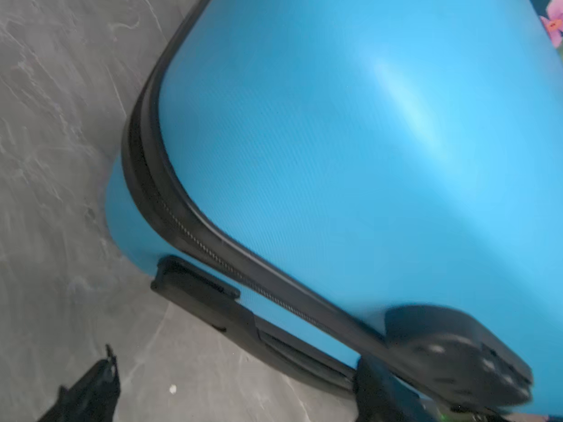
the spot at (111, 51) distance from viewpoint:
23.8 cm.
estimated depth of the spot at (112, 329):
17.7 cm.
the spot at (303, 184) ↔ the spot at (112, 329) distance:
15.6 cm.
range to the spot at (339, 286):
13.1 cm.
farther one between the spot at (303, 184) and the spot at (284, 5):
The spot at (303, 184).
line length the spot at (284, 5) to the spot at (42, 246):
18.0 cm.
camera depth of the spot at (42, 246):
16.3 cm.
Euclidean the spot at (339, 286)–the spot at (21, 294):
16.7 cm.
